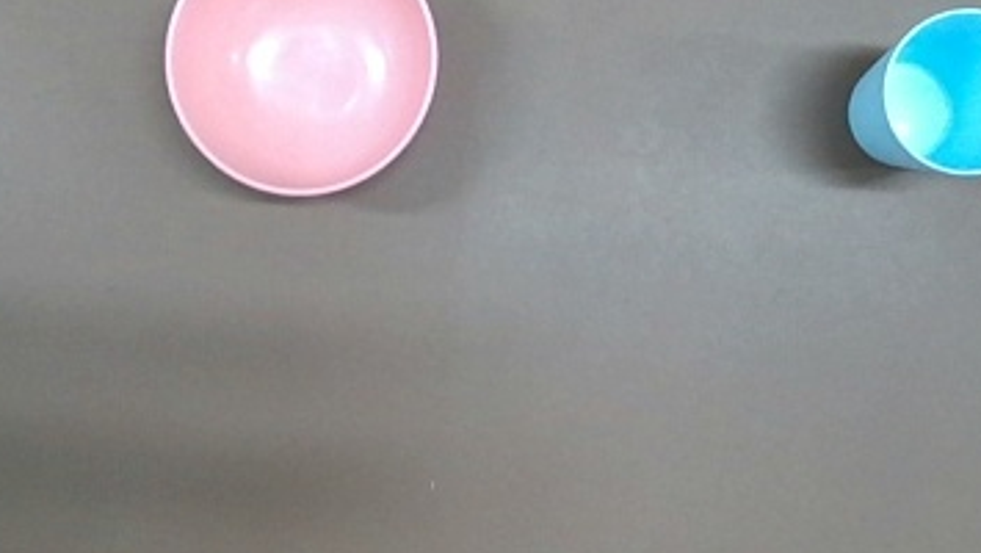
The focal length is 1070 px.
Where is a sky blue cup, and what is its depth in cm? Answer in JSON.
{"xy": [957, 103], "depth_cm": 54.7}
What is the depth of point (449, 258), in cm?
57.1
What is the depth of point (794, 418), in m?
0.565
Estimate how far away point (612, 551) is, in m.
0.570
